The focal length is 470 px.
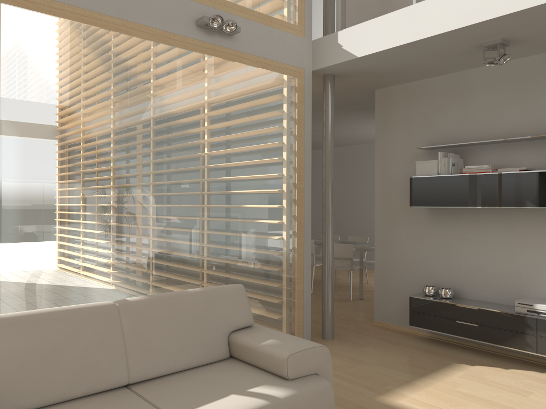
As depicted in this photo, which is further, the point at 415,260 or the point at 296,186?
the point at 415,260

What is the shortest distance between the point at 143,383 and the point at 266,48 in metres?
3.04

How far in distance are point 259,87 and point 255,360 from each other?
2484 millimetres

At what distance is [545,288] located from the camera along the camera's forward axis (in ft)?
13.4

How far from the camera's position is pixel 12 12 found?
9.61ft

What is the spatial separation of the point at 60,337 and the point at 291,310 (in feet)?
8.38

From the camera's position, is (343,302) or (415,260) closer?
(415,260)

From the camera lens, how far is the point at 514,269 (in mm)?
4285

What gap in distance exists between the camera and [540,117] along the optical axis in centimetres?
413

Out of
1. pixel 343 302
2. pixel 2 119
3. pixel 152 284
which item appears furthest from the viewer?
pixel 343 302

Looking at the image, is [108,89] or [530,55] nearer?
[108,89]

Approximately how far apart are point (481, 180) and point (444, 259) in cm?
97

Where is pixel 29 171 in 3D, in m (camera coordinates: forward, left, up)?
(2.99, 1.54, 0.21)

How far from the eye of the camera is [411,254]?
5084 millimetres

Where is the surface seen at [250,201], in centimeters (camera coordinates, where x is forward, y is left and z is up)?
(418, 20, 3)

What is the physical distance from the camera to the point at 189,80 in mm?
3765

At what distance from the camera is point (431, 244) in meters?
4.91

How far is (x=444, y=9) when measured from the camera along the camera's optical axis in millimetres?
3625

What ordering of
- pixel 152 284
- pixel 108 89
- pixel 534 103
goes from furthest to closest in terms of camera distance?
pixel 534 103
pixel 152 284
pixel 108 89

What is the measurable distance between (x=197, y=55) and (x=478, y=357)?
3608 millimetres

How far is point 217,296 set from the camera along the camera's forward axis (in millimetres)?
2954

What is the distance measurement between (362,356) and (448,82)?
2.82 metres

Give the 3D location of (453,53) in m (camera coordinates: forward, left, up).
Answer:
(4.13, -1.58, 1.32)
